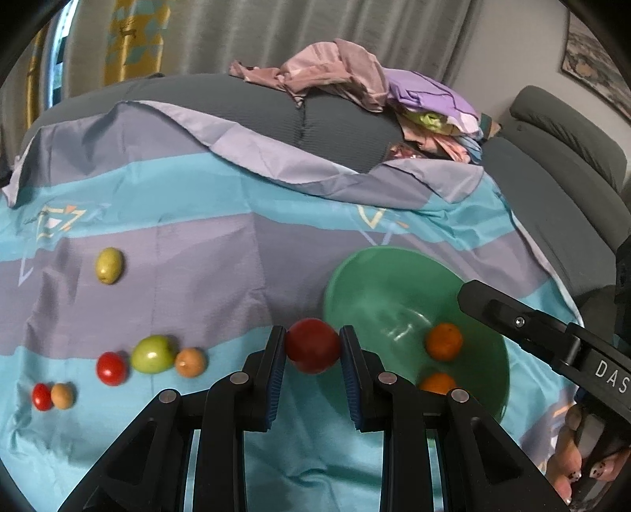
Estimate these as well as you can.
Query: Which side of the green apple at (153, 353) do I nudge, right or left, so it ends up closer to the middle of the image?
Result: left
Query: Suppose a robot labels objects in order along a horizontal pass, and the yellow-green fruit at (109, 265) gets a later label than the red apple at (312, 345). Did it start at the right or left?
Result: right
Query: Sliding the green apple at (153, 353) straight sideways out of the frame, which way is the shorter trip, right or left?
Result: left
Query: If someone pokes the right side of the yellow-green fruit at (109, 265) from the camera's perspective, does it slide farther or closer with respect to the red apple at (312, 345)?
Result: farther
Query: Which has less clearance from the photo's bottom edge, the red apple at (312, 345) or the yellow-green fruit at (109, 265)?
Result: the red apple
Query: Would an on-camera flash light the red apple at (312, 345) less strongly than the green apple at (153, 353)?
Result: no
